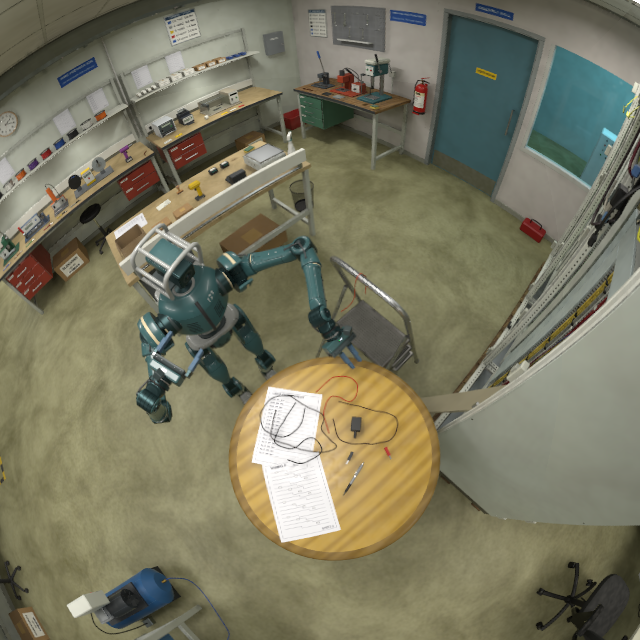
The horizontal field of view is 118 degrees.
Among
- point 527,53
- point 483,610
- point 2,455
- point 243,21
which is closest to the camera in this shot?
point 483,610

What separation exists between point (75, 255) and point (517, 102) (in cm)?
539.5

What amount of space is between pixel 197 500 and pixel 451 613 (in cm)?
204.0

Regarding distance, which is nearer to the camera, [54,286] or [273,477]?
[273,477]

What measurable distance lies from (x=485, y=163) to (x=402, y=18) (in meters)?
2.016

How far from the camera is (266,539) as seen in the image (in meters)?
1.739

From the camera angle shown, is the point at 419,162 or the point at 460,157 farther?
the point at 419,162

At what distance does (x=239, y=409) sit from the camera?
7.322 feet

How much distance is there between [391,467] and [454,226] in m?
2.835

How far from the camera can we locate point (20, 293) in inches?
97.75

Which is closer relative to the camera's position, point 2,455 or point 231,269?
point 231,269

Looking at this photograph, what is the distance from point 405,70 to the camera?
2.786 m

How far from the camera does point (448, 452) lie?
4.517ft

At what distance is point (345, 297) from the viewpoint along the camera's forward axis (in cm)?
266.6

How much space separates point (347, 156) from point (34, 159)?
3992 mm

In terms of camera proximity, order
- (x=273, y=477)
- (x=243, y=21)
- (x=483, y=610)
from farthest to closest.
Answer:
(x=243, y=21), (x=483, y=610), (x=273, y=477)

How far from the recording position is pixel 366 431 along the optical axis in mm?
1049

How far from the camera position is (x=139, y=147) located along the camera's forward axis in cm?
299.5

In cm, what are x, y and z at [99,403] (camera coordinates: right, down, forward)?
(-203.9, 77.2, 228.9)

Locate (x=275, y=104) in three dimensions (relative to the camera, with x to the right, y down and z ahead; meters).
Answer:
(-0.725, -3.513, 4.170)

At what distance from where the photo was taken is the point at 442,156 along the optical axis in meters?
3.433

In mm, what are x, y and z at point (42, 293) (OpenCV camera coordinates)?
(-3864, -369, 3080)

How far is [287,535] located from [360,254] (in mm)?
2488
